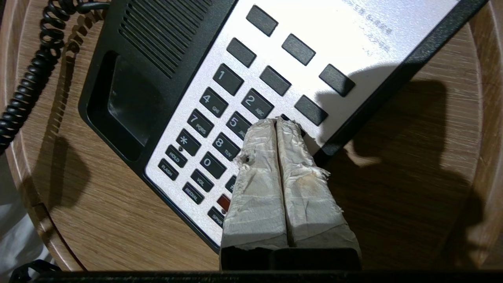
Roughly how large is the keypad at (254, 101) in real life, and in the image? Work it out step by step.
True size: about 1.4 cm
Edge pixels: (246, 95), (268, 113)
Apparent size = sqrt((268 - 246)^2 + (113 - 95)^2) = 28 px
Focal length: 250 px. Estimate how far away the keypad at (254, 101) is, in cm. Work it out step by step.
Depth = focal length * true size / apparent size = 250 * 1.4 / 28 = 12.5 cm
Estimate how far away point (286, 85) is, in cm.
11.5
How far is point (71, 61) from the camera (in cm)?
20.4
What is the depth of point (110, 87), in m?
0.173
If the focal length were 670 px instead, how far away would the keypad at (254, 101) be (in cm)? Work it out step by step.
Depth = focal length * true size / apparent size = 670 * 1.4 / 28 = 33.5 cm
